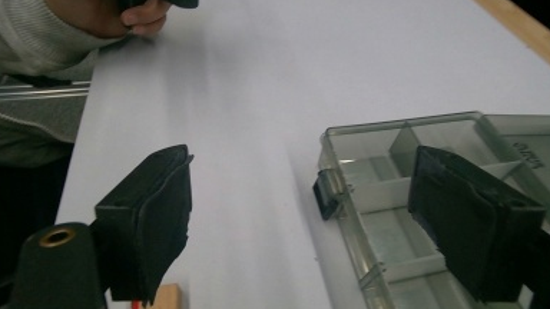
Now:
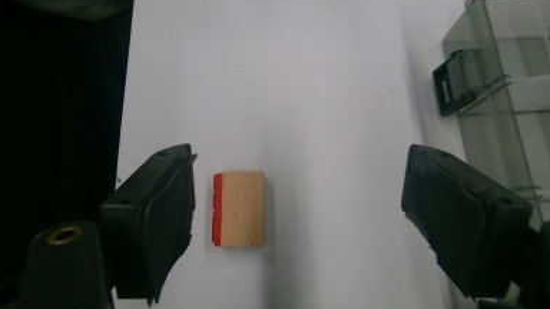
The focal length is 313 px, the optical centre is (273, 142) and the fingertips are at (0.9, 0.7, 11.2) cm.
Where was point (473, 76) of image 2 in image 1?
[331, 187]
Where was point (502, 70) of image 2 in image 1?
[344, 182]
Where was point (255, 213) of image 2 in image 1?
out of view
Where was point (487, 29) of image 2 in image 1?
[333, 157]
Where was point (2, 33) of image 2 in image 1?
out of view
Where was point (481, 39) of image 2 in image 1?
[331, 162]
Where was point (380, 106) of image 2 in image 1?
[276, 217]
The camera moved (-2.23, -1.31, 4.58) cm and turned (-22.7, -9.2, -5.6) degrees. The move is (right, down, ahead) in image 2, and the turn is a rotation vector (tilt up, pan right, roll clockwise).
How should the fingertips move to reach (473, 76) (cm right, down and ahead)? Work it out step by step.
In image 1: (331, 187)
Lens distortion: small
Corrected for the turn = (331, 187) rotated by (22.7, 9.2, 5.6) degrees = (389, 69)
Parallax in x = 389 - 473 = -84 px
Pixels from centre = 389 - 273 = 116 px
Depth = (focal length × move right - pixels from centre × move ahead) / parallax = (313 × (-2.23) - 116 × 4.58) / (-84) = (-697.99 - 531.28) / (-84) = -1229.27 / (-84) = 14.6 cm
Right of the camera ≈ 9.5 cm
Down from the camera ≈ -3.1 cm
From the fingertips = (right, down, depth) - fingertips = (9.5, -3.1, 14.6) - (0.9, 0.7, 11.2) = (8.6, -3.8, 3.4) cm
Between the fingers? no
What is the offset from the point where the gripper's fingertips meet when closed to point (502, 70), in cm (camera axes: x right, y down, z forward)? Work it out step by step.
In image 1: (344, 182)
Lens distortion: small
Corrected for the turn = (344, 182) rotated by (22.7, 9.2, 5.6) degrees = (404, 65)
Parallax in x = 404 - 502 = -98 px
Pixels from centre = 404 - 273 = 131 px
Depth = (focal length × move right - pixels from centre × move ahead) / parallax = (313 × (-2.23) - 131 × 4.58) / (-98) = (-697.99 - 599.98) / (-98) = -1297.97 / (-98) = 13.2 cm
Right of the camera ≈ 9.8 cm
Down from the camera ≈ -3.1 cm
From the fingertips = (right, down, depth) - fingertips = (9.8, -3.1, 13.2) - (0.9, 0.7, 11.2) = (8.9, -3.8, 2.0) cm
Between the fingers? no
